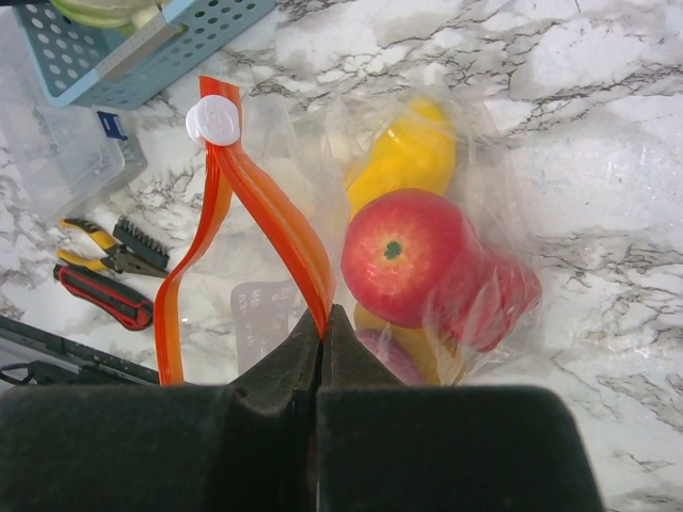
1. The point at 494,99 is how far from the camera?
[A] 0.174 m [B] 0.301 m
B
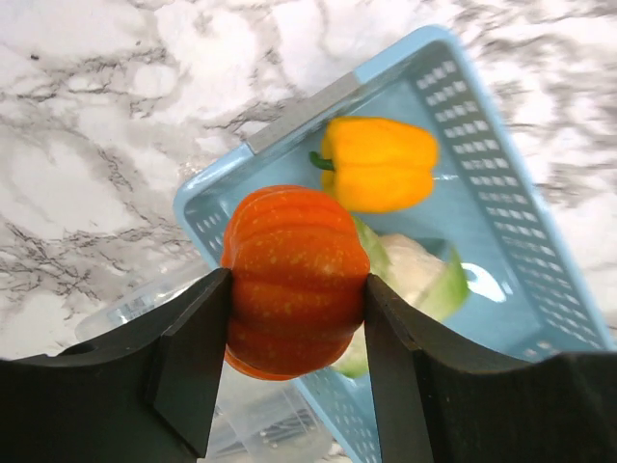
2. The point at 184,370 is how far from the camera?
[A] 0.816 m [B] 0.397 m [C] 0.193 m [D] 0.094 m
D
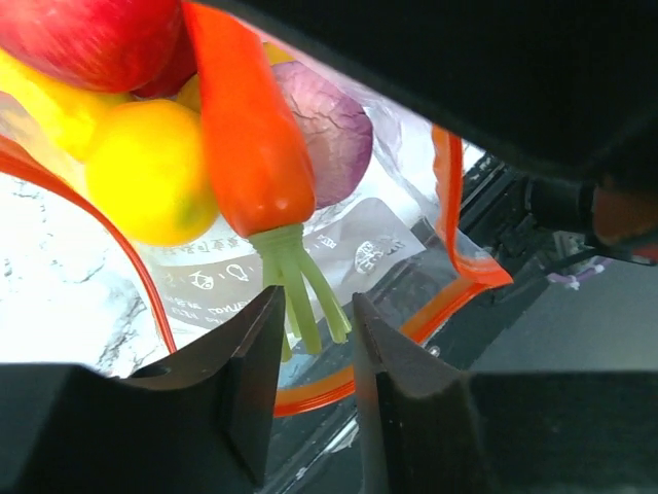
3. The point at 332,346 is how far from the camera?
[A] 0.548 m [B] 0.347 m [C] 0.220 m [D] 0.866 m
B
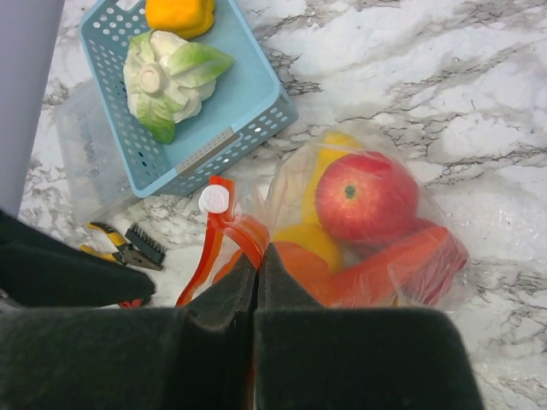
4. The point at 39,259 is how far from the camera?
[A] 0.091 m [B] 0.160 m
B
